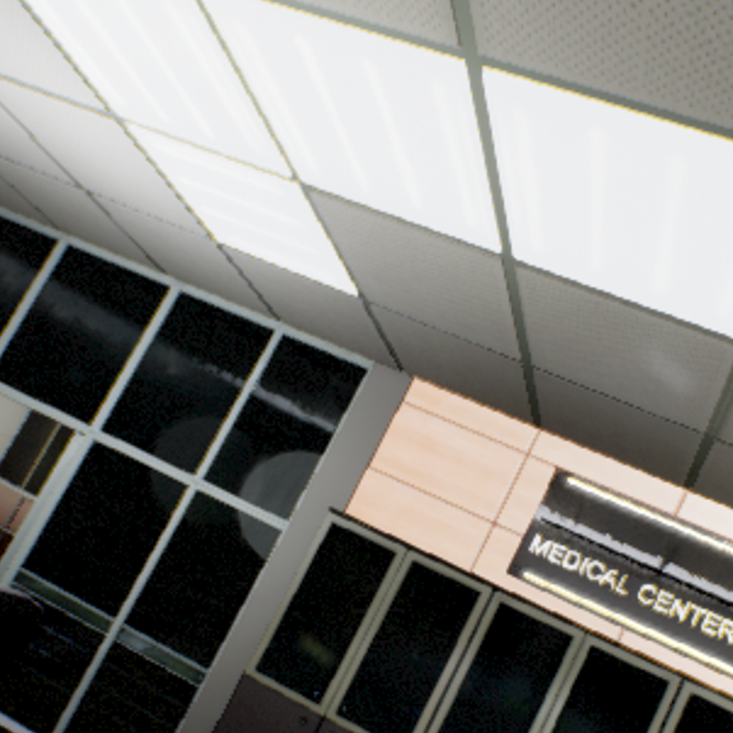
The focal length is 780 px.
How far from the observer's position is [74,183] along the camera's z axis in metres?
5.36

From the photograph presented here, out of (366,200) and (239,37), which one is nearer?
(239,37)

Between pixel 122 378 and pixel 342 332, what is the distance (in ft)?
5.85

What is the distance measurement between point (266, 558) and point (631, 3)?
4060mm

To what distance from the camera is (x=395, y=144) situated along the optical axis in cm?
296

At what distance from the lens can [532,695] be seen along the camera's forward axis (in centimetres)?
380

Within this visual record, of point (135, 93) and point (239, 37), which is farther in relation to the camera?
point (135, 93)

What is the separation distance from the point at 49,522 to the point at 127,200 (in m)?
2.29

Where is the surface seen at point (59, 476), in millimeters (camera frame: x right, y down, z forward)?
(-2148, 837, 5834)

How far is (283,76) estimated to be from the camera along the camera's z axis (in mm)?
2985

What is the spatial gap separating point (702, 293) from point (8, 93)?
3.61 meters

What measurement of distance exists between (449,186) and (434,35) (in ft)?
2.26

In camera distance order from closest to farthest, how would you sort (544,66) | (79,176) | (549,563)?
(544,66) → (549,563) → (79,176)

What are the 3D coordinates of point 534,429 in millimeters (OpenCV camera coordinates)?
(1102, 426, 4985)

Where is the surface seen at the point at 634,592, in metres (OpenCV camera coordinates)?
(1.60, 1.34, 4.33)

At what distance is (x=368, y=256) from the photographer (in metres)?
3.95

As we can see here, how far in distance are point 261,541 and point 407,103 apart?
3302mm

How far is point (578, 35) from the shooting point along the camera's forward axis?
207 cm

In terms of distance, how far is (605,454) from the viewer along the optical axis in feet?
15.4

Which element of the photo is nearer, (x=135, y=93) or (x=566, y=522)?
(x=135, y=93)

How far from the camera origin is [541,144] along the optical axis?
2508mm

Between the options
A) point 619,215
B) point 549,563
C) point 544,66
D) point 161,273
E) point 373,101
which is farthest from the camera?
point 161,273

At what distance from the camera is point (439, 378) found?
5.07 metres
